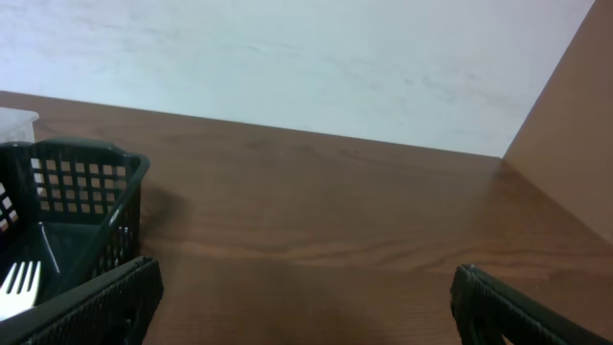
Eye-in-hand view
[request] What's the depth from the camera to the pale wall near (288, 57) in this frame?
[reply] 54.5 centimetres
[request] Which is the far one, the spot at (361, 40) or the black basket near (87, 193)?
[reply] The spot at (361, 40)
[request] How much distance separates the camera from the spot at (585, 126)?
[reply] 51.9 centimetres
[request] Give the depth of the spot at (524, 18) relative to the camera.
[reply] 53.7 centimetres
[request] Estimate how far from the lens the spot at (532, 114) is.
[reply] 62.8 centimetres
